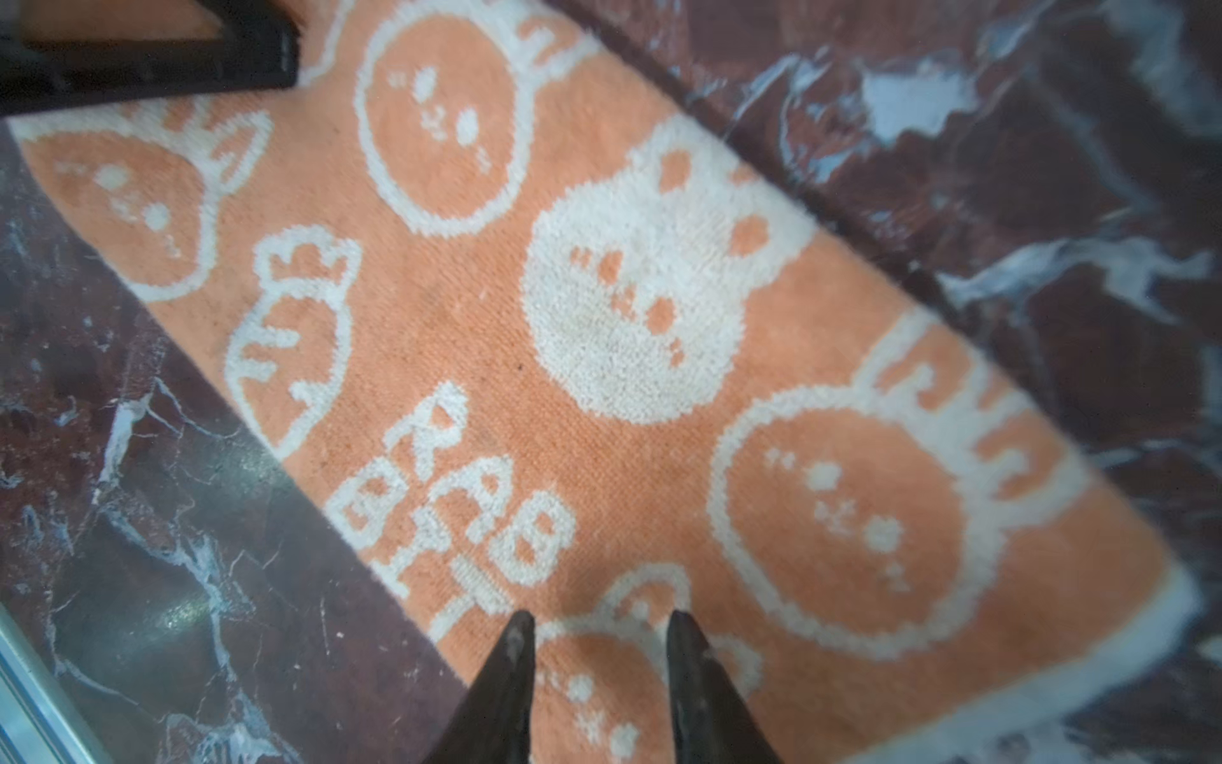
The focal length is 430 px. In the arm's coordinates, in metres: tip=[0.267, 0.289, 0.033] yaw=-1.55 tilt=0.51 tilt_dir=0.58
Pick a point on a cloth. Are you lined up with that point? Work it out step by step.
Cloth: at (587, 386)
Spot straight below the gripper: (608, 592)
Gap right in the picture ~ -0.005 m
Gap up in the picture ~ 0.049 m
Picture right, in the arm's axes = (cos(yaw), sin(yaw)) = (cos(-1.55), sin(-1.55)) = (0.021, -1.000)
Picture up, in the arm's axes = (-sin(yaw), cos(yaw)) = (1.000, 0.021)
Move = gap right * picture right + gap up * picture up = -0.005 * (0.021, -1.000) + 0.049 * (1.000, 0.021) = (0.049, 0.006) m
Goal = tip + move = (0.267, 0.289) + (0.049, 0.006) = (0.316, 0.295) m
Length of the move = sqrt(0.049**2 + 0.006**2) = 0.049 m
Lined up (within 0.02 m)? 0.049 >= 0.02, so no
